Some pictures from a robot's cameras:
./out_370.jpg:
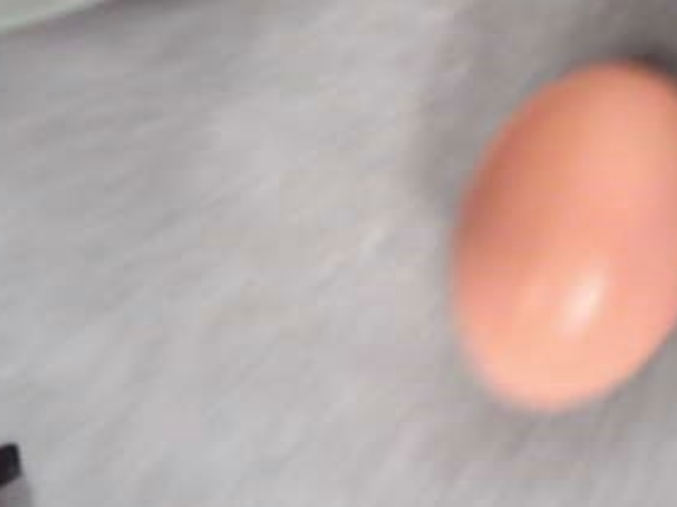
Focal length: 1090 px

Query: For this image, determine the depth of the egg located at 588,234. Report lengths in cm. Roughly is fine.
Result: 17 centimeters
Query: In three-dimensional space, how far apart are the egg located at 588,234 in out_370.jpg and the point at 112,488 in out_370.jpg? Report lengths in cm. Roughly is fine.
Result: 12 centimeters
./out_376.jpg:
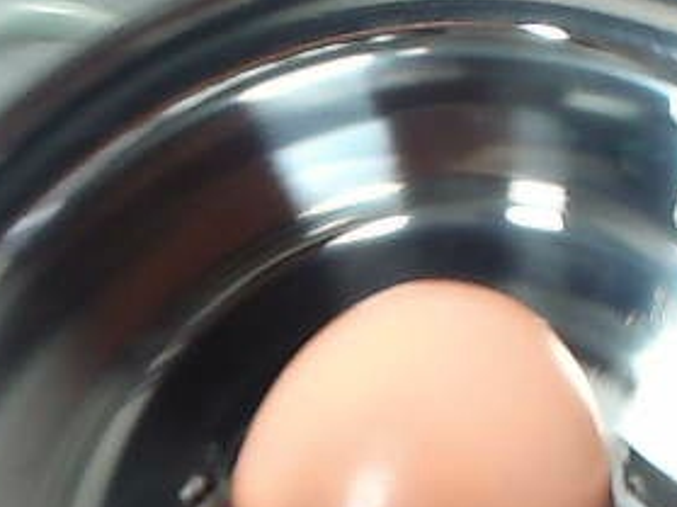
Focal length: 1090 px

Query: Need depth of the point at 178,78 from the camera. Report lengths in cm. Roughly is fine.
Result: 21 centimeters
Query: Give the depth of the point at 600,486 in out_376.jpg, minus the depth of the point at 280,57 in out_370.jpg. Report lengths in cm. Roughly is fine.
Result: -11 centimeters
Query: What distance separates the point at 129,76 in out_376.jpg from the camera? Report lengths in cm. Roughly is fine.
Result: 21 centimeters
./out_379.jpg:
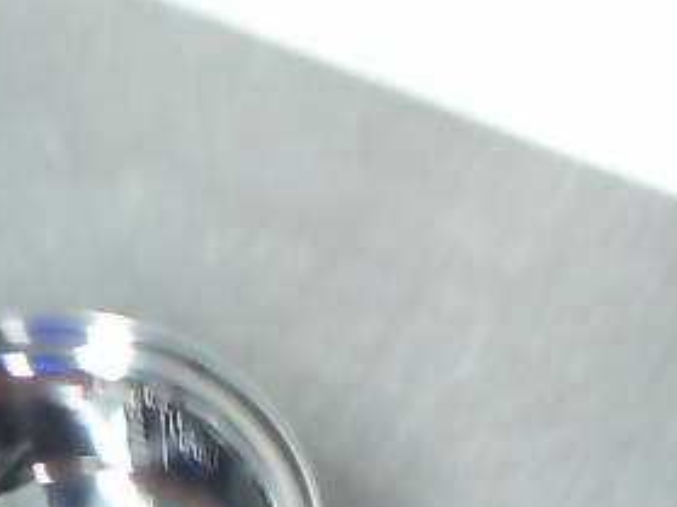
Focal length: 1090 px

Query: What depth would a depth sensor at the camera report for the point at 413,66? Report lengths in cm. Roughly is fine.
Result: 82 centimeters
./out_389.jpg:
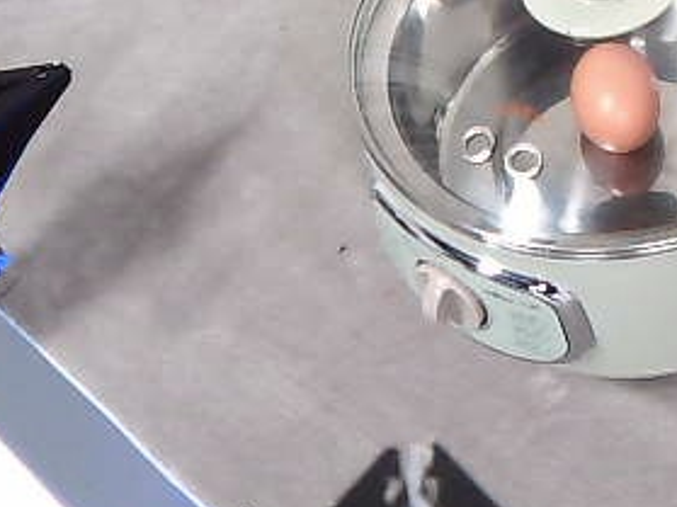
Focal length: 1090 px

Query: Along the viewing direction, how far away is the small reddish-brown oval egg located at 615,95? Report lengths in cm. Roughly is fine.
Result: 48 centimeters
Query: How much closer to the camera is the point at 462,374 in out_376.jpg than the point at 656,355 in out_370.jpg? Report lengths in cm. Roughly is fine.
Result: 9 centimeters
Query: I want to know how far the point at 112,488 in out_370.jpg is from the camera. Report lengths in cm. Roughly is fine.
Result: 24 centimeters
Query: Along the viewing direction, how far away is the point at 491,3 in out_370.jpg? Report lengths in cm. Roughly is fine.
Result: 21 centimeters
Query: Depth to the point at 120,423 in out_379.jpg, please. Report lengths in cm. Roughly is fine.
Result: 46 centimeters
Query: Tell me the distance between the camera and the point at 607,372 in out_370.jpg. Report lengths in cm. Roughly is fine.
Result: 18 centimeters
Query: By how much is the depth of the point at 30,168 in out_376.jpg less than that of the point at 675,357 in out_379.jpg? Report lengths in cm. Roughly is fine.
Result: 45 centimeters
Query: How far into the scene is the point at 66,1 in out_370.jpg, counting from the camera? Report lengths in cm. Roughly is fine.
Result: 19 centimeters
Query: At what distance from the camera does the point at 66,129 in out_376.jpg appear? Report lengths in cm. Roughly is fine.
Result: 21 centimeters
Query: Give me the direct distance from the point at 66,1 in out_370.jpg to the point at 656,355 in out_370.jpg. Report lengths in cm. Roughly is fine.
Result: 13 centimeters
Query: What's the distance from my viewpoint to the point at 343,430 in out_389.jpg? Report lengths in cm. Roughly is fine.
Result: 56 centimeters
